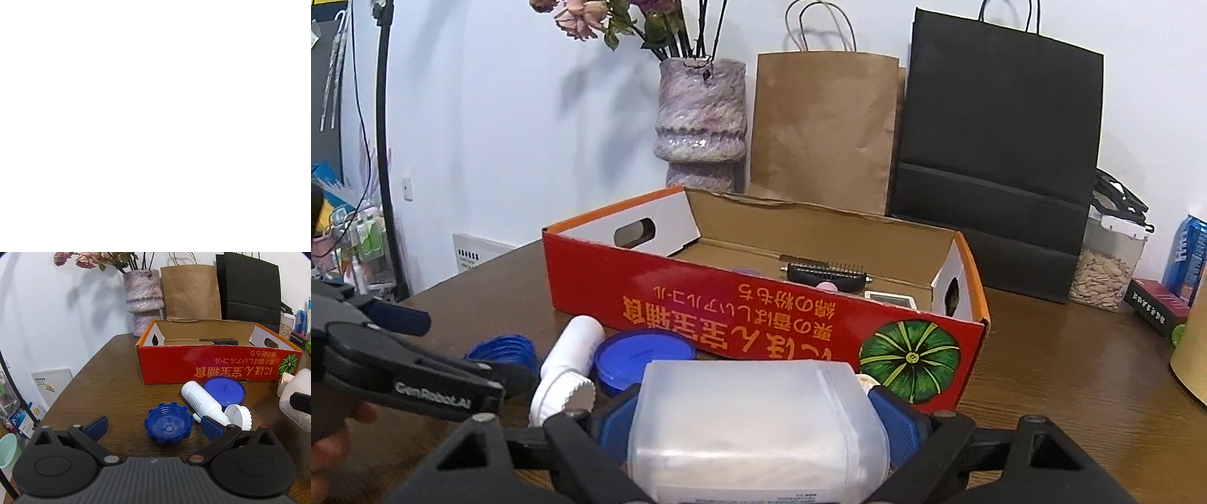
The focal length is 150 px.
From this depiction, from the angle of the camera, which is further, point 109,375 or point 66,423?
point 109,375

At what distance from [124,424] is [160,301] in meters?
0.420

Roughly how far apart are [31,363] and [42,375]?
0.128m

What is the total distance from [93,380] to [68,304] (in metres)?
0.528

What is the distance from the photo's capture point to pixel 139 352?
21.6 cm

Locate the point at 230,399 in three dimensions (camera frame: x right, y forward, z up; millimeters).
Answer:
(104, 179, -25)

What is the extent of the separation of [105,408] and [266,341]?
0.421 m

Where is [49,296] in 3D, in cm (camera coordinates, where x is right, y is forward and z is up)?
(-54.1, 50.0, 44.2)

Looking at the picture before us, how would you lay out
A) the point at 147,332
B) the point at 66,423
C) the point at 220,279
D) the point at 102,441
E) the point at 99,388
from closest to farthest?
1. the point at 102,441
2. the point at 66,423
3. the point at 99,388
4. the point at 147,332
5. the point at 220,279

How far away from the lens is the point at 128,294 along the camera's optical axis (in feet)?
1.346

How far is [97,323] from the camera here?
589 millimetres

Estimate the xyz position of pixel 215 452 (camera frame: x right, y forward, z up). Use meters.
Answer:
(0.032, 0.063, -0.037)

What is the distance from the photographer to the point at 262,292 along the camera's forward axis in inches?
13.24

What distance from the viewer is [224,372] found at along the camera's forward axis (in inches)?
8.67

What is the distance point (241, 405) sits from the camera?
0.606 ft

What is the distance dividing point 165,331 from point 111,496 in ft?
1.390

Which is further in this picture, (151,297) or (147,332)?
(151,297)

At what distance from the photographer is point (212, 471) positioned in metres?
0.049

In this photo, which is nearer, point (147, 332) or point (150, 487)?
point (150, 487)

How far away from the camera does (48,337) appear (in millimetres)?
636

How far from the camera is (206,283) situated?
402 millimetres

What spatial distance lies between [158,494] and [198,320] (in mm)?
423

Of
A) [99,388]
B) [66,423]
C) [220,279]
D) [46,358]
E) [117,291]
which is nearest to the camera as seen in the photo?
[66,423]
